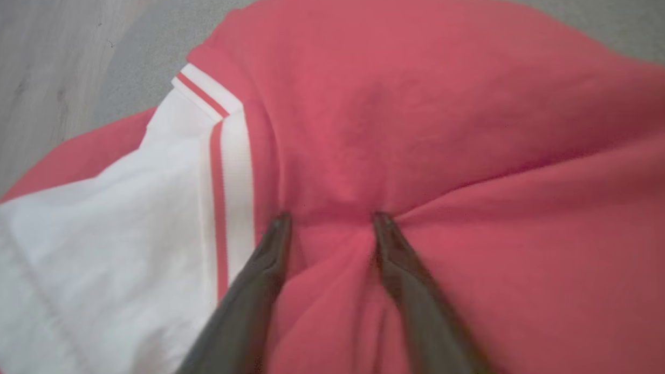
1. How far back from the lens is pixel (159,49)? Don't use digits.
Nineteen centimetres
2. Find out if pixel (176,33) is farther than 40 centimetres from the camera
No
3. How far does pixel (142,96) lie from the point of view of this shot? Don't use digits.
Eighteen centimetres
4. is pixel (569,6) nearer to camera compared to pixel (181,19)
Yes
5. Where along the depth axis is pixel (146,80), counting from the camera? Don't use digits.
Eighteen centimetres
